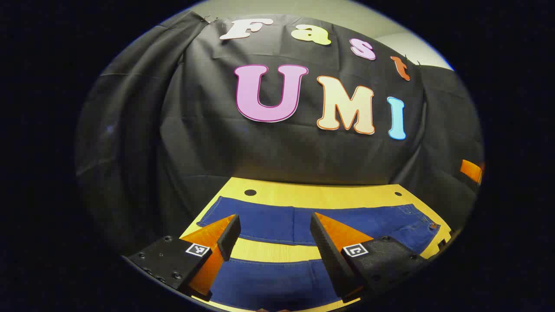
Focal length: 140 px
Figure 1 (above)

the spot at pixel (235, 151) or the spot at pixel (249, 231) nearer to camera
spot at pixel (249, 231)
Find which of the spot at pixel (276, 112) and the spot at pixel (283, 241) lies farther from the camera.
spot at pixel (276, 112)
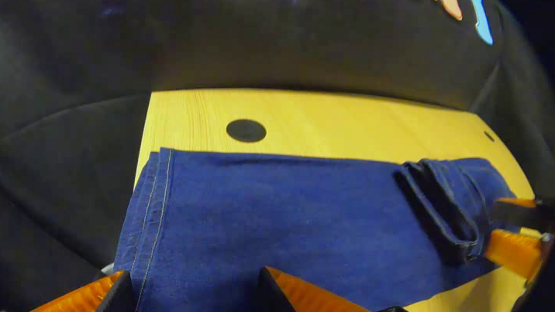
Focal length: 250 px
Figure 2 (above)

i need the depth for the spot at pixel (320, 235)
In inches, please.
9.0
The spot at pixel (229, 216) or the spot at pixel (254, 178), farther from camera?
spot at pixel (254, 178)
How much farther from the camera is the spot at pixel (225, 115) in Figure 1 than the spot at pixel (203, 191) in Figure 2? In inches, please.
12.8
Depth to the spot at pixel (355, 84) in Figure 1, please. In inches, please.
20.3
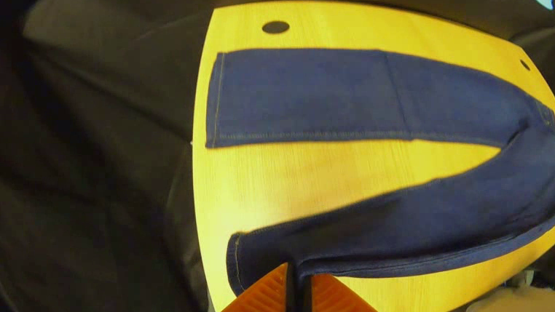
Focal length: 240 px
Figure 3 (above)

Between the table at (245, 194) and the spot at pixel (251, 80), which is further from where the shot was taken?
spot at pixel (251, 80)
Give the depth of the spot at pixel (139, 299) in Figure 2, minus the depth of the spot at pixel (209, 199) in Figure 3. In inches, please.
-6.0
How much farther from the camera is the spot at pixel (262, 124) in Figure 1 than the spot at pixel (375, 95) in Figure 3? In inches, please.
9.2
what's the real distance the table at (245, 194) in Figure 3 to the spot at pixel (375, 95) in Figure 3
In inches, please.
10.3
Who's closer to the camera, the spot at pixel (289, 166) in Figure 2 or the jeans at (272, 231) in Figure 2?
jeans at (272, 231) in Figure 2
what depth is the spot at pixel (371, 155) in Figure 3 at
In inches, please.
11.9
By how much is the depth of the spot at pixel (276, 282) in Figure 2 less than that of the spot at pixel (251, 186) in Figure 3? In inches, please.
6.3
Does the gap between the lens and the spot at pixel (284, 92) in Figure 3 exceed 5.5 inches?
yep
